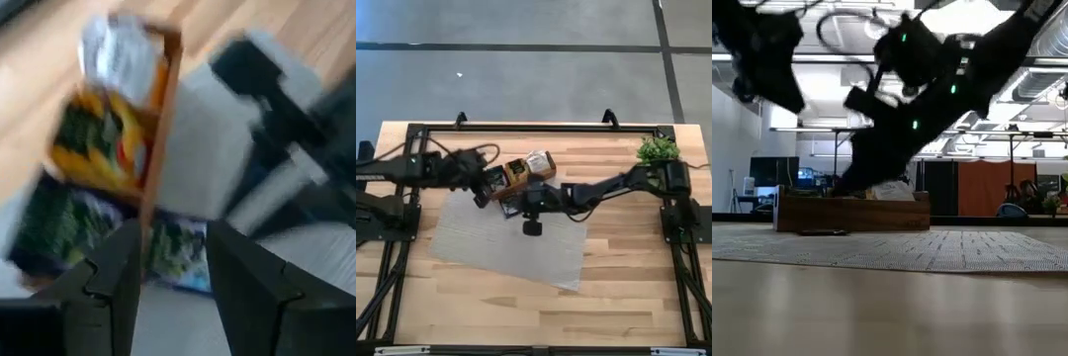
Input: Say whether the white sachet seen at 119,54 is left of the gripper. Yes or no?
Output: Yes.
Input: Estimate how much forward motion is left before the fingertips draw even with the white sachet seen at 119,54. [cm] Just the number.
Output: 19.7
Input: How far do you have to raise or lower the gripper, in its own frame, to point straight at the white sachet seen at 119,54? [cm] Just the number. Use signs: + is up.
Output: +6.3
